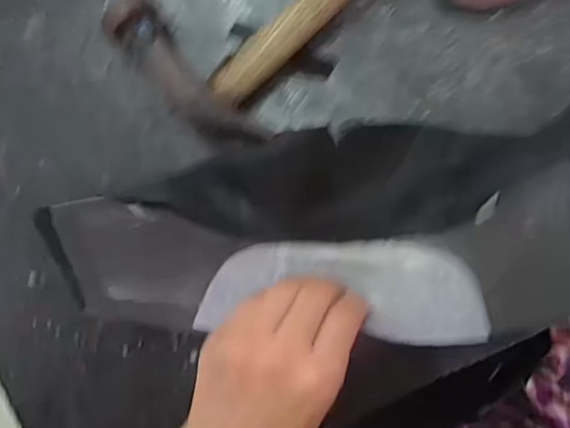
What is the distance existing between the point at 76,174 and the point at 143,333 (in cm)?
10.7

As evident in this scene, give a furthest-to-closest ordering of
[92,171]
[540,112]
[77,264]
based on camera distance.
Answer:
[92,171] > [540,112] > [77,264]

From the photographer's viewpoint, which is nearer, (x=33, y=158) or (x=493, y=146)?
(x=493, y=146)

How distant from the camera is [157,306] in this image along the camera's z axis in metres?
0.291

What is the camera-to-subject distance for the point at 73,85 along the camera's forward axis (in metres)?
0.334

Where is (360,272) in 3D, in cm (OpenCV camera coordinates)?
(4.5, 3.5, 30.5)

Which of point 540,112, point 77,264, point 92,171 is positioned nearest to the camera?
point 77,264

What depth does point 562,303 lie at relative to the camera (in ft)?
0.775

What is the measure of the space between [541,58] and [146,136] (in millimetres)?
242

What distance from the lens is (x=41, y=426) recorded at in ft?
1.081

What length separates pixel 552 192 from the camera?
0.240 m

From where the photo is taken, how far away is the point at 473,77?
30.4cm

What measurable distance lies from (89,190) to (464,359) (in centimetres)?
24.9

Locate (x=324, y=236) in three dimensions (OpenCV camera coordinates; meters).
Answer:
(0.024, 0.013, 0.310)

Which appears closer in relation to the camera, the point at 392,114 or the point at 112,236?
the point at 112,236

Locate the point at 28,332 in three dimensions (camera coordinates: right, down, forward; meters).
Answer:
(-0.157, 0.072, 0.333)

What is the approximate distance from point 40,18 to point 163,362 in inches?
8.85

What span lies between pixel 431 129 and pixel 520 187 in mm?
64

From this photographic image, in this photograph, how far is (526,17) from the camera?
0.296 m

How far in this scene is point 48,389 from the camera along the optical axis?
1.083 feet

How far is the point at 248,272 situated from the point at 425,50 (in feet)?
0.553

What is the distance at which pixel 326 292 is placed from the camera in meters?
0.272

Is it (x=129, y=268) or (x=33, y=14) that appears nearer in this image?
(x=129, y=268)
